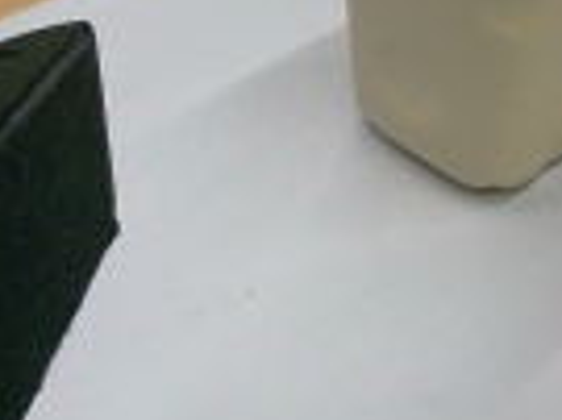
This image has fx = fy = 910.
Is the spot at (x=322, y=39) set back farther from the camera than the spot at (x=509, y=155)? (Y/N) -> Y.
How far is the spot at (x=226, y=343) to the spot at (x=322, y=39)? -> 0.166 m.
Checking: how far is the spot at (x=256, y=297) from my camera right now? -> 0.296 m.
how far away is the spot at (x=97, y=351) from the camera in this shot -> 0.290 m.
